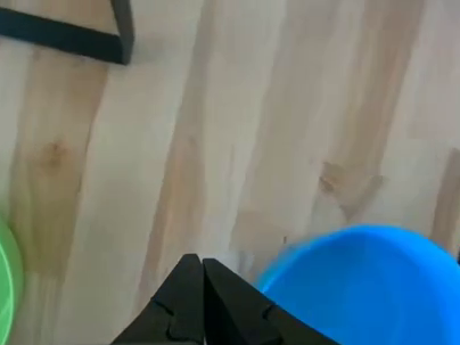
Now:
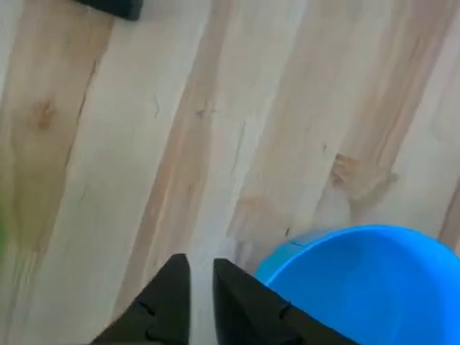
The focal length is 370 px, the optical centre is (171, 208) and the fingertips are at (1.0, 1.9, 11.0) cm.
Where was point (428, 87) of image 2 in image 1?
[403, 93]
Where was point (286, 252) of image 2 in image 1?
[283, 258]
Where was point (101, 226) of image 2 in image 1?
[113, 249]
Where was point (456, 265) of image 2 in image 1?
[447, 262]
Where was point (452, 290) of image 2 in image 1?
[445, 287]
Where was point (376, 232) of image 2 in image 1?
[367, 233]
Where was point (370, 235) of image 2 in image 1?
[362, 235]
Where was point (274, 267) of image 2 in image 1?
[271, 273]
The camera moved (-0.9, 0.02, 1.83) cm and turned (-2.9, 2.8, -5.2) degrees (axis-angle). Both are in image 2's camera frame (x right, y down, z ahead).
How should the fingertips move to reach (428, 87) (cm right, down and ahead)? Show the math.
Match in image 1: (403, 93)
Lens distortion: small
Without the rotation = (403, 93) rotated by (2.9, -2.8, 5.2) degrees = (392, 96)
Disparity in x = 392 − 428 = -36 px
Pixels from centre = 392 − 171 = 221 px
Depth = (focal length × move right − pixels from centre × move ahead) / disparity = (370 × (-0.9) − 221 × 1.83) / (-36) = (-333 − 404.43) / (-36) = -737.43 / (-36) = 20.5 cm
Right of the camera ≈ 14.4 cm
Down from the camera ≈ -6.8 cm
Offset = (right, down, depth) − fingertips = (14.4, -6.8, 20.5) − (1.0, 1.9, 11.0) = (13.4, -8.7, 9.5) cm
Between the fingers? no
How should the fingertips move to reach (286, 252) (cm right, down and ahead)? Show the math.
Match in image 1: (283, 258)
Lens distortion: small
Without the rotation = (283, 258) rotated by (2.9, -2.8, 5.2) degrees = (259, 247)
Disparity in x = 259 − 286 = -27 px
Pixels from centre = 259 − 171 = 88 px
Depth = (focal length × move right − pixels from centre × move ahead) / disparity = (370 × (-0.9) − 88 × 1.83) / (-27) = (-333 − 161.04) / (-27) = -494.04 / (-27) = 18.3 cm
Right of the camera = (x − centre x) × depth / focal length = (286 − 171) × 18.3 / 370 = 5.7 cm
Down from the camera = (y − centre y) × depth / focal length = (252 − 208) × 18.3 / 370 = 2.2 cm
Offset = (right, down, depth) − fingertips = (5.7, 2.2, 18.3) − (1.0, 1.9, 11.0) = (4.7, 0.3, 7.3) cm
Between the fingers? no
